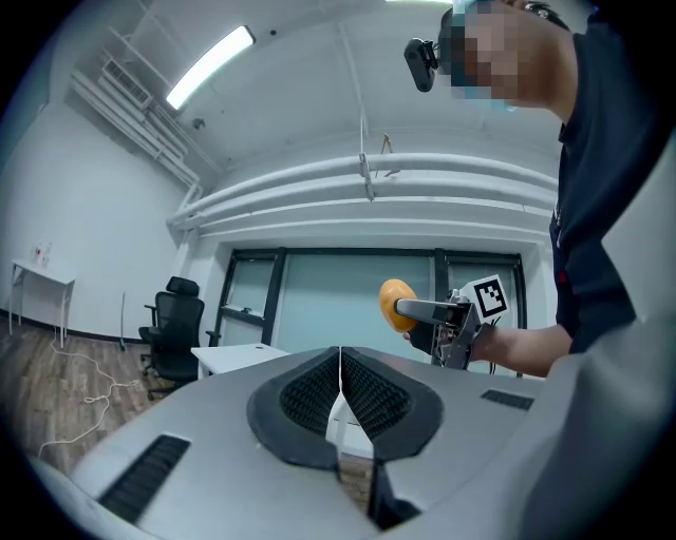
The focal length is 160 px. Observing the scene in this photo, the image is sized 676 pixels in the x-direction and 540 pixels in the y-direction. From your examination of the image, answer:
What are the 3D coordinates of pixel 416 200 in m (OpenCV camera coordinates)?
(0.630, -0.557, 1.174)

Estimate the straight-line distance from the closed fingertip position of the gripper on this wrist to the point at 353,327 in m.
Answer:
1.48

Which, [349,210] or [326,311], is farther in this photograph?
[326,311]

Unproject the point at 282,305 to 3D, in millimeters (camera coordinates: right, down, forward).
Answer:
(-666, 429, 1777)

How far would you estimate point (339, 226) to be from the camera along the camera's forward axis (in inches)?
56.81

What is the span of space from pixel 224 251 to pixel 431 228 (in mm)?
2594

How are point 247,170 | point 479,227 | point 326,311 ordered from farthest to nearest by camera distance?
1. point 247,170
2. point 326,311
3. point 479,227

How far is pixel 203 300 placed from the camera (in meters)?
1.73

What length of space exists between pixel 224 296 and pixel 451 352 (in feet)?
8.50

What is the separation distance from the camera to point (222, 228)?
6.497 ft

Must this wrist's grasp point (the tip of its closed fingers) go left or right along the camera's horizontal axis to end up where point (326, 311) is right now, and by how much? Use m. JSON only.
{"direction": "left", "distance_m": 0.139}

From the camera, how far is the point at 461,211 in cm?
113.2

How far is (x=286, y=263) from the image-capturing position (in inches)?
75.67

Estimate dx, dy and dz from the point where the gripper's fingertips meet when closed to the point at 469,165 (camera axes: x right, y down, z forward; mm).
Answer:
(784, -689, 599)

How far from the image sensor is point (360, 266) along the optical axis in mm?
1649

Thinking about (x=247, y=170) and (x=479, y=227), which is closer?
(x=479, y=227)

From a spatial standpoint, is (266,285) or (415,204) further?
(266,285)

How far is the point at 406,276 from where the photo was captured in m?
1.49

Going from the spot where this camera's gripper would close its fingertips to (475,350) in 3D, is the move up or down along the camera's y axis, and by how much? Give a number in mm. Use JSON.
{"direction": "down", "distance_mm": 79}

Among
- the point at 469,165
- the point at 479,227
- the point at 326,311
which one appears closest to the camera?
the point at 469,165

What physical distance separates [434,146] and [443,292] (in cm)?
157.3

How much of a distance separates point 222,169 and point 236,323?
2.81m

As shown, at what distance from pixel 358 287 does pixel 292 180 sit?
113.5 centimetres

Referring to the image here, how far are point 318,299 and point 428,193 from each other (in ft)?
4.61

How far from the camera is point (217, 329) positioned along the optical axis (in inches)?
73.81

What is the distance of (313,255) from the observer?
72.83 inches

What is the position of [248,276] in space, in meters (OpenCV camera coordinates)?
(-1.272, 0.114, 2.058)
